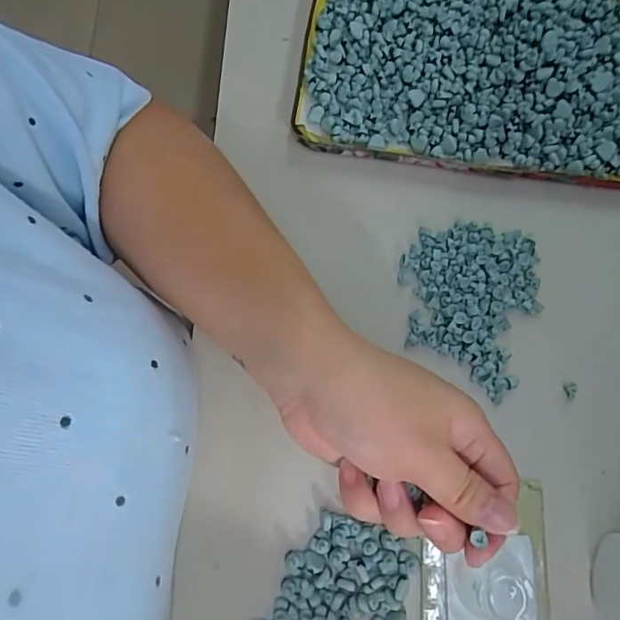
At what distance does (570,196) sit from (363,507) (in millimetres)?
245

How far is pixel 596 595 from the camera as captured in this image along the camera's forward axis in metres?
0.27

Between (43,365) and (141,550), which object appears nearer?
(43,365)

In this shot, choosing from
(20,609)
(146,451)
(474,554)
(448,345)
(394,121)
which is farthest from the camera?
(394,121)

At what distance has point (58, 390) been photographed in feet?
0.70

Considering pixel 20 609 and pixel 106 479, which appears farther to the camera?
pixel 106 479

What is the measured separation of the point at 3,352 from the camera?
0.20 meters

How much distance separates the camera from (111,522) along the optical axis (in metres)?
0.23

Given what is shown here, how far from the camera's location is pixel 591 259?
32.2 centimetres

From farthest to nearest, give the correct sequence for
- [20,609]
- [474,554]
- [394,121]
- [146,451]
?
[394,121], [146,451], [474,554], [20,609]

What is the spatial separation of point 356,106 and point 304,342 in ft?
0.65

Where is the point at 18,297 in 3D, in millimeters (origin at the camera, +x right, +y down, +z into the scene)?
(-113, -5, 211)

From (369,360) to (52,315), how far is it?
13.3 cm

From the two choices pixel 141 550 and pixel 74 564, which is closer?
pixel 74 564

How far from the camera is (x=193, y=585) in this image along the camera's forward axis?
294 mm

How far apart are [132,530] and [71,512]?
0.03 metres

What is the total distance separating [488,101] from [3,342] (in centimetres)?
31.8

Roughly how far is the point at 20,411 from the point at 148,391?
57 millimetres

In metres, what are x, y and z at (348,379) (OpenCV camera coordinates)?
(0.016, 0.029, 0.211)

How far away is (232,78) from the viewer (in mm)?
604

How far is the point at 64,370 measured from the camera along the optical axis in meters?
0.22

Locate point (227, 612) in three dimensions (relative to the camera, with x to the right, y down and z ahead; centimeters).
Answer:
(-4.4, 16.5, 28.9)

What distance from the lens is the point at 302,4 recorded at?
0.45m
